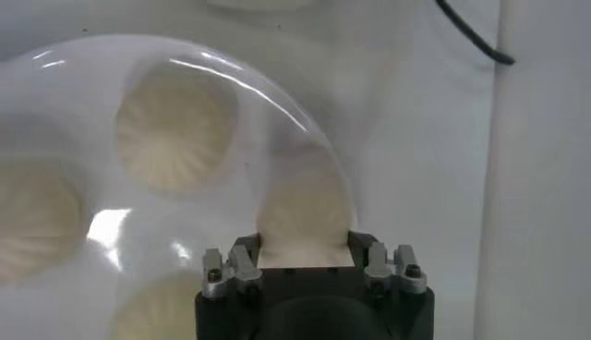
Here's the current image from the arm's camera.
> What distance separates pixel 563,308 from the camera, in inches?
Seen from the camera, pixel 563,308 lies at a depth of 13.6 inches.
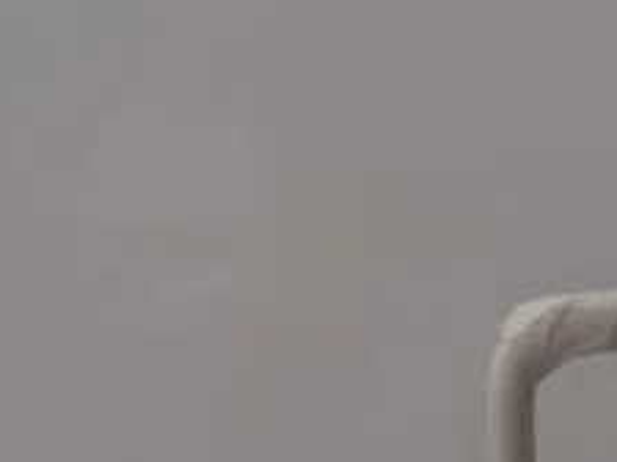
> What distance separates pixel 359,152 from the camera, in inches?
Seen from the camera, pixel 359,152 lies at a depth of 21.0 inches.
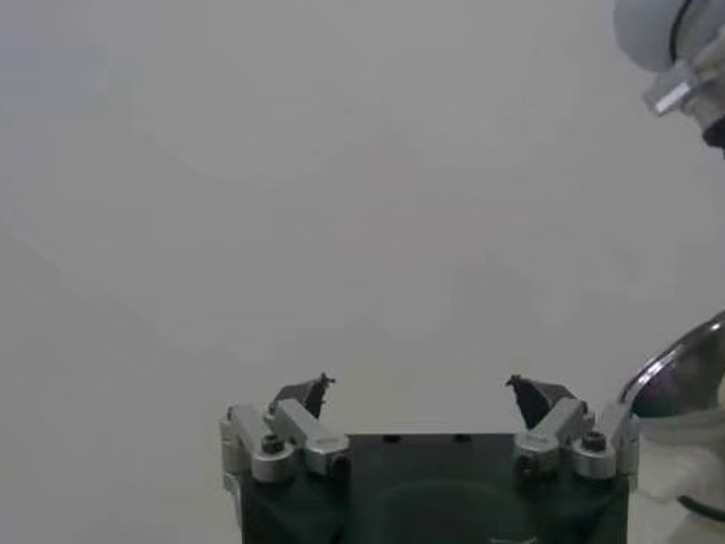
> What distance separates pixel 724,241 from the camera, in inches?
Seen from the camera, pixel 724,241 lies at a depth of 26.2 inches.
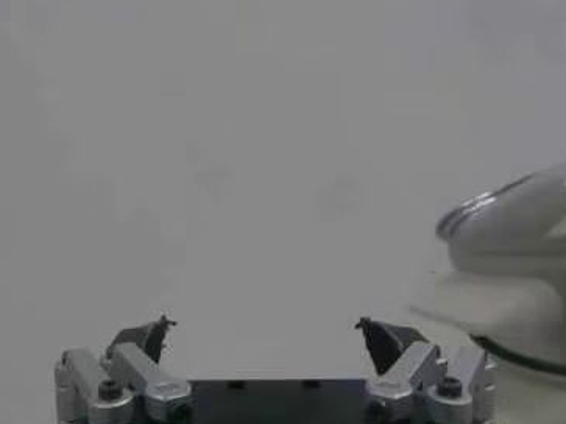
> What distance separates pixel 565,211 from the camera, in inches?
Seen from the camera, pixel 565,211 lies at a depth of 17.3 inches.
